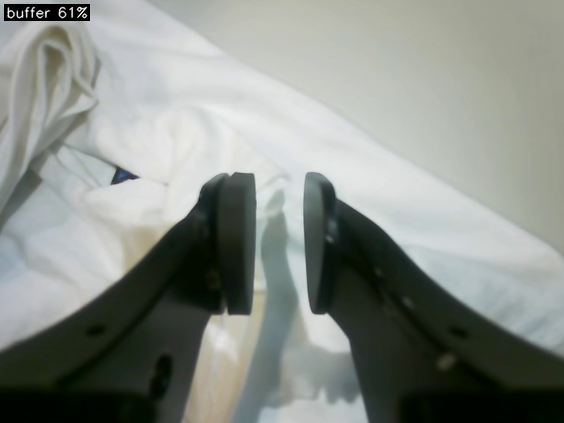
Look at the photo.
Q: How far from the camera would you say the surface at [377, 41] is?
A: The depth is 20cm.
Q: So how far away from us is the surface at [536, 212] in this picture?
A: Estimated at 21cm.
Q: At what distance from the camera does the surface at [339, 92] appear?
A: Somewhere near 19cm.
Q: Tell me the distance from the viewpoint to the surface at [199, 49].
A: 19cm from the camera.
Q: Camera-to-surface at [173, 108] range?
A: 18cm, roughly.
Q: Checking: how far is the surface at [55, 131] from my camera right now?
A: Approximately 17cm.
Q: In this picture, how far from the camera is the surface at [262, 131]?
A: That's 18cm.
